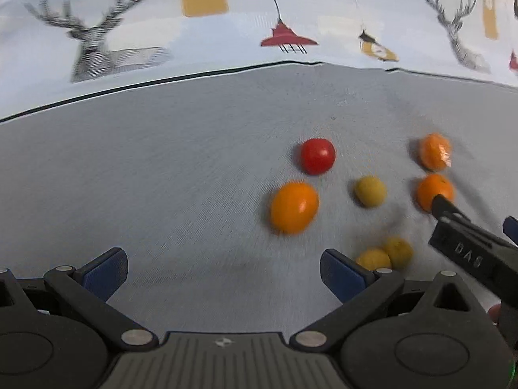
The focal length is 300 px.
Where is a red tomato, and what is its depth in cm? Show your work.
Position in the image: (318, 155)
Edge pixels: (298, 156), (336, 156)
Span in pixels = 336 − 298 = 38 px
Real span ≈ 3.2 cm
Distance from the camera = focal length × real span / span in pixels = 300 × 3.2 / 38 = 25.3 cm
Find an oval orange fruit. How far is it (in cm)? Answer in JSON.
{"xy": [293, 207], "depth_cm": 20.6}
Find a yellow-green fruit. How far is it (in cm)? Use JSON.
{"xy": [370, 191], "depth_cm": 22.5}
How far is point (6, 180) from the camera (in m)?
0.231
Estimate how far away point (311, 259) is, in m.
0.210
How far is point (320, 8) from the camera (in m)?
0.363
